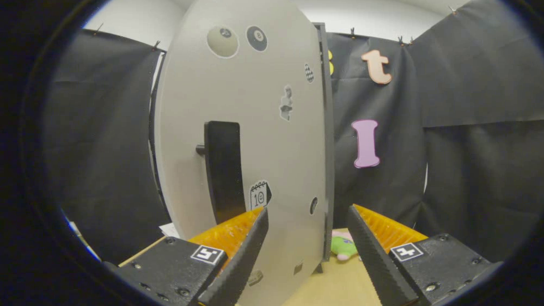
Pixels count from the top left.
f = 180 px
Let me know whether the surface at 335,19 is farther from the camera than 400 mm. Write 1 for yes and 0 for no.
1
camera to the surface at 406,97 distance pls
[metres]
0.754 m.
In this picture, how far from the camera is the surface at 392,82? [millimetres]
765 mm.
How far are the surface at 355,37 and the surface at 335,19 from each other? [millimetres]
293 mm.
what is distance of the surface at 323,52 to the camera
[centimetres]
37.4 cm.
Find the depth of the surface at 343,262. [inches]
20.5 in.
